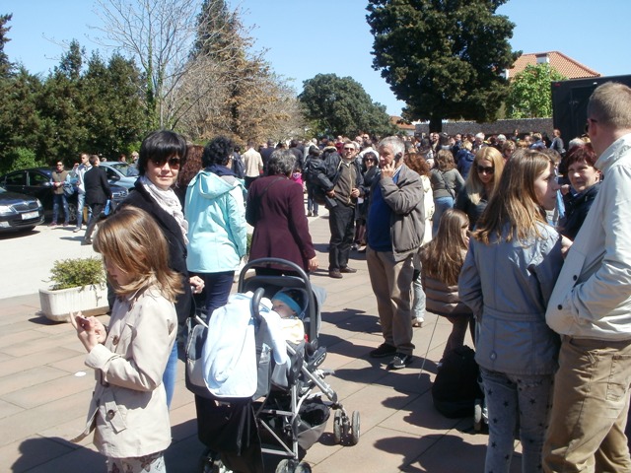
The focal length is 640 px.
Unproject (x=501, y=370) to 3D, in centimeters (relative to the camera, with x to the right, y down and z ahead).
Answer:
(90, 64, 310)

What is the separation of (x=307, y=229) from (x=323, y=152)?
22.8ft

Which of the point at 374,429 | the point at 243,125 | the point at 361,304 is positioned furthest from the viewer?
the point at 243,125

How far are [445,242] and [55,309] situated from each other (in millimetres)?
4777

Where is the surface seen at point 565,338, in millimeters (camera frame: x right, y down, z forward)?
(1067, 436, 2744)

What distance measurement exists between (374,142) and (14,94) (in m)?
14.7

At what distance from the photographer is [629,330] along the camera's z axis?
2580 mm

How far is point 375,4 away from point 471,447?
4506cm

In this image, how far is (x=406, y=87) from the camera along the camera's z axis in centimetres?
4397

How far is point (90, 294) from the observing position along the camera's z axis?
25.0 ft

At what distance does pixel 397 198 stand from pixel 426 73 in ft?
127

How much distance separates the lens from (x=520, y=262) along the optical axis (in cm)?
307

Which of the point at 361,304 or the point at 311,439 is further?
the point at 361,304

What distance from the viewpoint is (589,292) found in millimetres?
2521

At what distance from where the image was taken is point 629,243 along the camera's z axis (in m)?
2.45

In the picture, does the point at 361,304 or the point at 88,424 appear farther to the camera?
the point at 361,304

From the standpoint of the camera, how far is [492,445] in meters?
3.24

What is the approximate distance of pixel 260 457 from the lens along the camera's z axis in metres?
3.45

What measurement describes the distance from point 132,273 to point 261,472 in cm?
139

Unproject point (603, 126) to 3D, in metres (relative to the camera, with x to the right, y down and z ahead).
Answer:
(1.21, -0.46, 2.70)

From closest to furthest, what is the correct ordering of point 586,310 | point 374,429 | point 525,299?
point 586,310
point 525,299
point 374,429

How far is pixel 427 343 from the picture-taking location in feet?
21.1

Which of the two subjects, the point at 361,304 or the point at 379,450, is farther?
the point at 361,304
